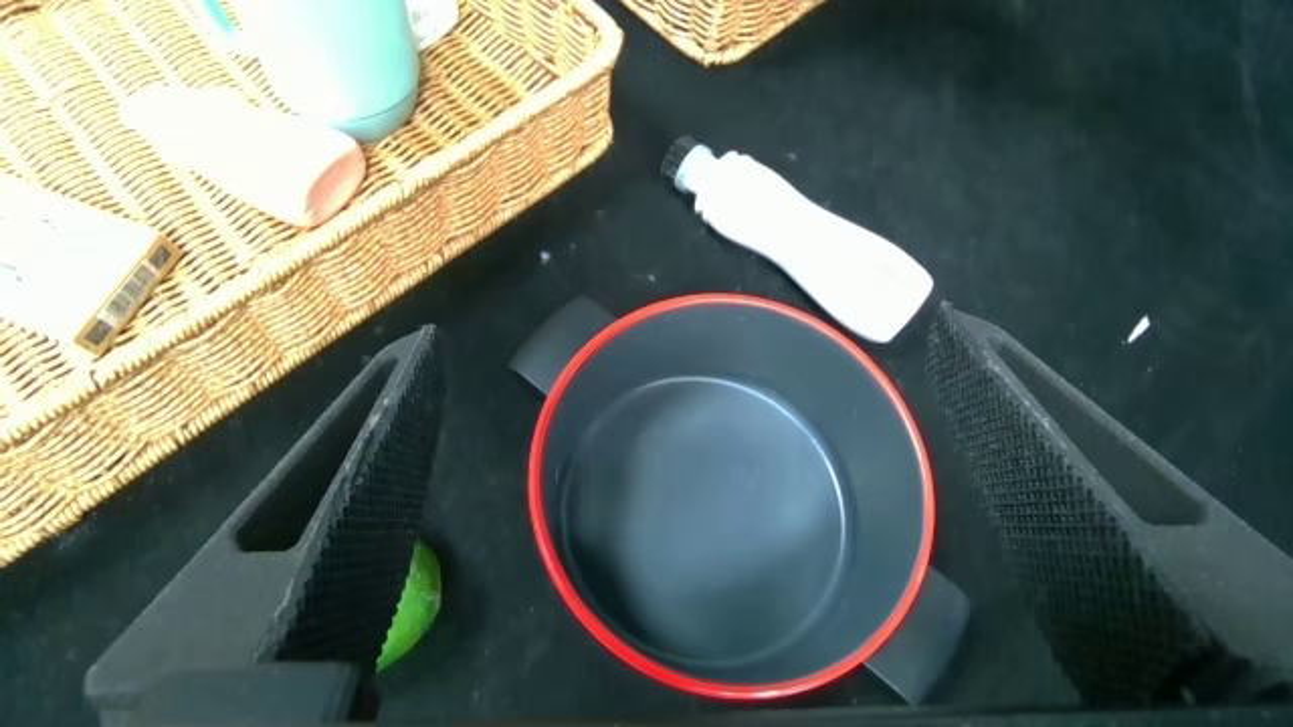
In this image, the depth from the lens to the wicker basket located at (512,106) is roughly 14.9 inches.
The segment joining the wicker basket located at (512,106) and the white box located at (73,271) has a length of 9.0 inches.
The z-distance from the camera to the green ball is 9.3 inches.
